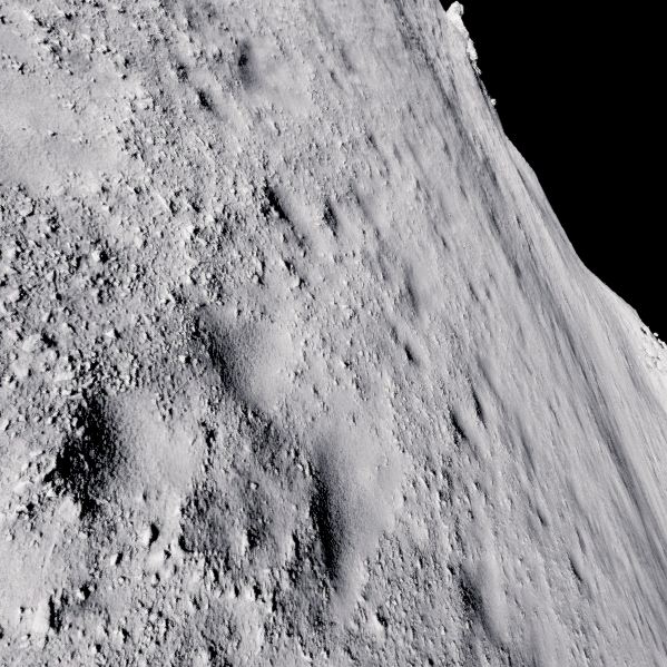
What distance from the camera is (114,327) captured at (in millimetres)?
2467

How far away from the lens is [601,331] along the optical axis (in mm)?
28713

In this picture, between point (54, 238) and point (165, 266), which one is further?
point (165, 266)

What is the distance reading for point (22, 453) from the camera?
1.85 metres

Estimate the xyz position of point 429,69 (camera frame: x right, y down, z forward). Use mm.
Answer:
(4015, -11089, 15208)

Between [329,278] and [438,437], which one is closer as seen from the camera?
[329,278]

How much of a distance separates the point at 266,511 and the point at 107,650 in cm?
116

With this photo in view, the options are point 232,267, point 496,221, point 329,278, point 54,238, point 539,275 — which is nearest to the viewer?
point 54,238

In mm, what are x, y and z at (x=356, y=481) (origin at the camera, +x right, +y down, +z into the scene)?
(230, 1480, 3534)

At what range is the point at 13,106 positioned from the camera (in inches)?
102

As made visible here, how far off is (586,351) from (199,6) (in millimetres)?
21341

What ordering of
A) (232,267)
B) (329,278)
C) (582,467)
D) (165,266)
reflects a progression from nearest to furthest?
1. (165,266)
2. (232,267)
3. (329,278)
4. (582,467)

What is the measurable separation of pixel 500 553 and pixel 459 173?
438 inches

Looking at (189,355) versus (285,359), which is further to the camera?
(285,359)

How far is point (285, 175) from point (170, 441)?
3.69 metres

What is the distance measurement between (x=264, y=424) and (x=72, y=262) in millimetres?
1854

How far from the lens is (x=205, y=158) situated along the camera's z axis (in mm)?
3788

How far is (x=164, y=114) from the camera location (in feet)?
11.9

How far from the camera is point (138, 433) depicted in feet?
7.53

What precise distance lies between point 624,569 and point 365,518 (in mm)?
9969

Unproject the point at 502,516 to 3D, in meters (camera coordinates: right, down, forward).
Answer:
(2.55, 2.76, 5.37)

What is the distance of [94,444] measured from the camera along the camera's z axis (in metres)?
2.09

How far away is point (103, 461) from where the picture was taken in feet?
6.86
